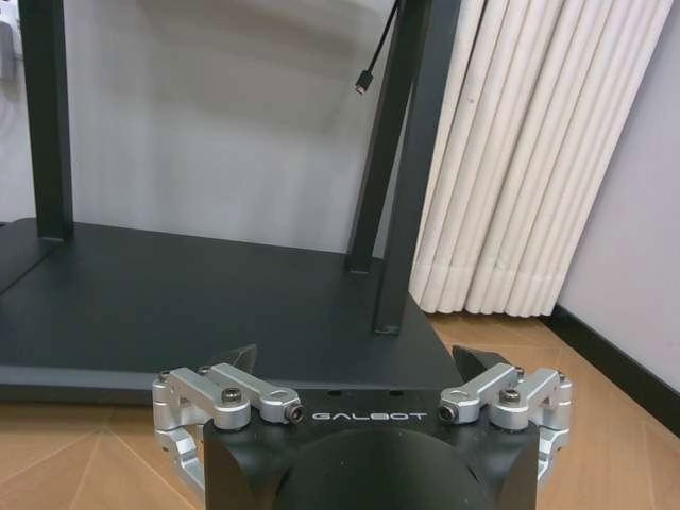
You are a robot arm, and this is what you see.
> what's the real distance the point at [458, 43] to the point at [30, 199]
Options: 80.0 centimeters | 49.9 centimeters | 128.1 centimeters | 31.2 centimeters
80.0 centimeters
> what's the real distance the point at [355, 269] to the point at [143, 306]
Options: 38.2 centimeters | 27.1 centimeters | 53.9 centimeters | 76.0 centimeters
38.2 centimeters
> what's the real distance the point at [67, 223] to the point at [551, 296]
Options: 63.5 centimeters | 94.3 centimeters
94.3 centimeters
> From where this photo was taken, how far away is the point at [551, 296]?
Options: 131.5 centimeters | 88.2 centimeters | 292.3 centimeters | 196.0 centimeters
88.2 centimeters
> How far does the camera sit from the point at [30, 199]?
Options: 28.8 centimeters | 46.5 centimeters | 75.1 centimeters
75.1 centimeters
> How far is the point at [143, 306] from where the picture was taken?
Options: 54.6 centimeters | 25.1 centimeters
54.6 centimeters
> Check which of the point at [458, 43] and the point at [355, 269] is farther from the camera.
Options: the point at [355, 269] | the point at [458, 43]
the point at [355, 269]
